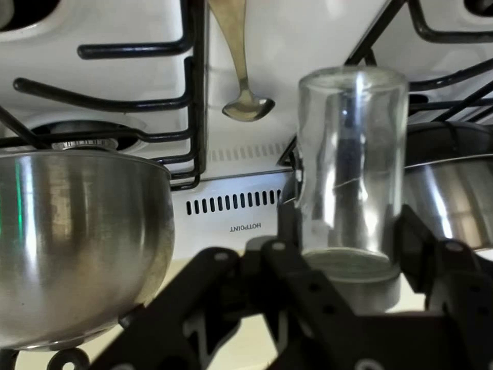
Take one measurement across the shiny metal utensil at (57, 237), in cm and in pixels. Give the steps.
True size ≈ 14.9 cm
Edge pixels: (57, 151), (57, 348)
Apparent size = 348 − 151 = 197 px
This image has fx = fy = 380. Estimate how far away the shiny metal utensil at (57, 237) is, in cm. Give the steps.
Distance = focal length × true size ÷ apparent size = 380 × 14.9 ÷ 197 = 28.7 cm
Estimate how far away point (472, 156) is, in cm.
30.0
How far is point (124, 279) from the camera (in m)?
0.292
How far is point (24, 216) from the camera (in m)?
0.255
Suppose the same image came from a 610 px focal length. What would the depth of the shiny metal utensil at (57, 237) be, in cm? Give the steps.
Distance = focal length × true size ÷ apparent size = 610 × 14.9 ÷ 197 = 46.1 cm
